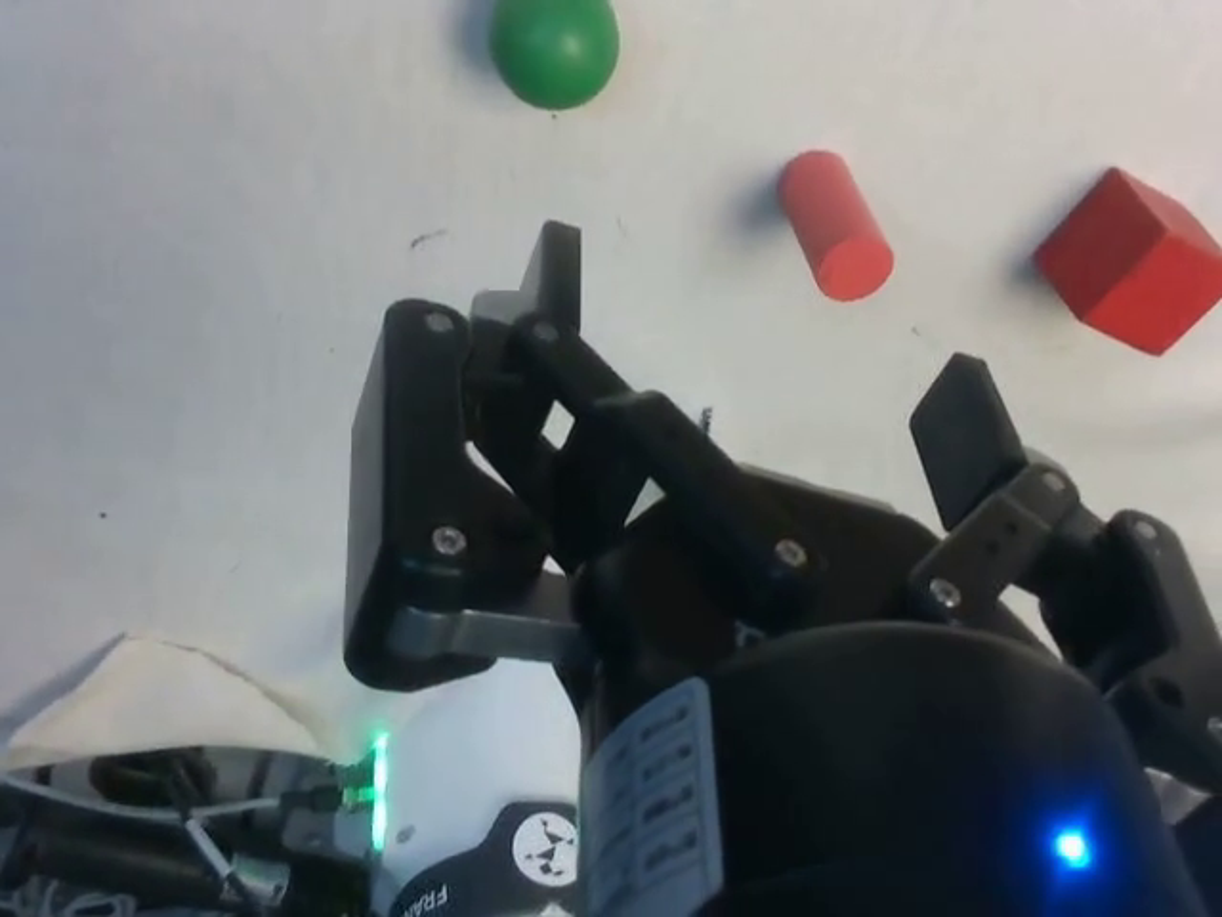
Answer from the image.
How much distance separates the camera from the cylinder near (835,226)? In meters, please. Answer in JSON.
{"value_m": 0.424}
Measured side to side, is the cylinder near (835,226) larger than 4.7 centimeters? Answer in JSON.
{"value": false}
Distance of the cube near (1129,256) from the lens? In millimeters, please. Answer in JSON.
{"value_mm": 464}
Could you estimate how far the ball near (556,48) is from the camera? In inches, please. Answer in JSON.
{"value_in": 14.6}
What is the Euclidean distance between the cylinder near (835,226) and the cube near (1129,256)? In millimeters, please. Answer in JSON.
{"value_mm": 129}
